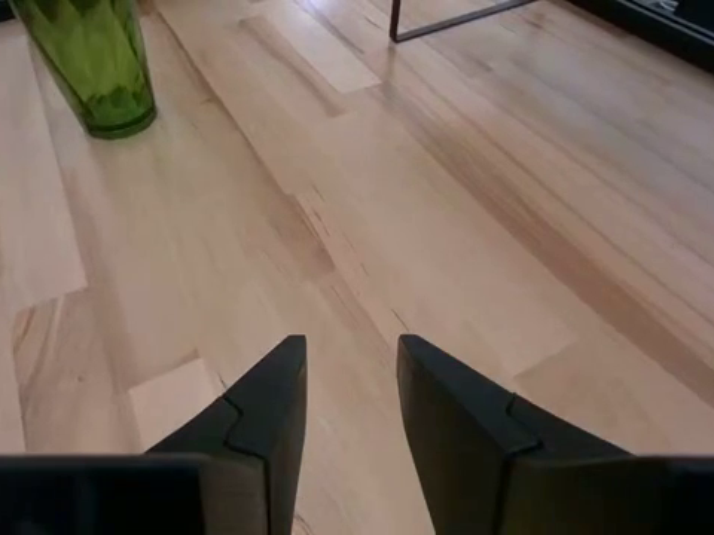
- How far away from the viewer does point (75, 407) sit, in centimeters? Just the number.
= 22.9
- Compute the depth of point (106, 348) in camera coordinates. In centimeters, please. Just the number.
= 25.1
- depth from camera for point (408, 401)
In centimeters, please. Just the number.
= 9.8
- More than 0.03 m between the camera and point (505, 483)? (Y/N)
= Y
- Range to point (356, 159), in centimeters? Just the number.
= 35.8
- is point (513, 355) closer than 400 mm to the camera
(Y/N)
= Y
